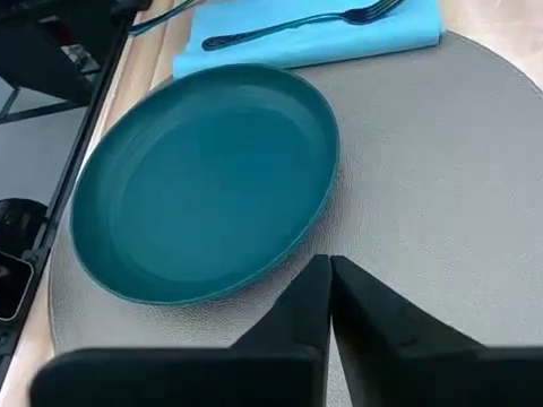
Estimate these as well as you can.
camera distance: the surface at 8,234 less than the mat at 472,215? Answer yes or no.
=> No.
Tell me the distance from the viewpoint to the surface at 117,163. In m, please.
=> 0.302
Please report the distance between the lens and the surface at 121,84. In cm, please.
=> 39.7
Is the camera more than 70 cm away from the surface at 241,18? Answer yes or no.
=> No.
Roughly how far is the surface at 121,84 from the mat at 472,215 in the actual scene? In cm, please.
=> 36.1
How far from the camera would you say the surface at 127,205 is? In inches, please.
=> 11.4
